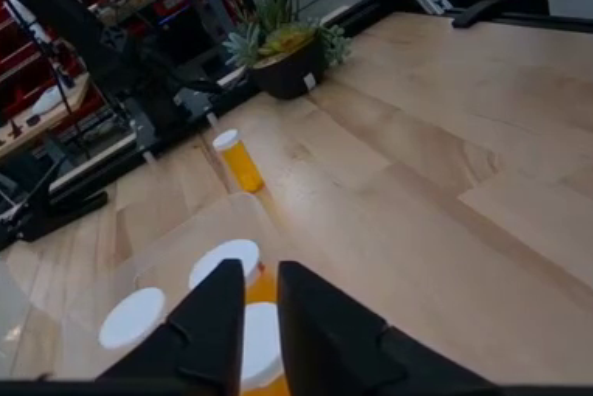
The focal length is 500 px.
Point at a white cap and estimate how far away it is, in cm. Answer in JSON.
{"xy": [134, 317], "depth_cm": 29.0}
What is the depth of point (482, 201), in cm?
32.8
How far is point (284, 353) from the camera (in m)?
0.10
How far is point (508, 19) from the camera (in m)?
0.52
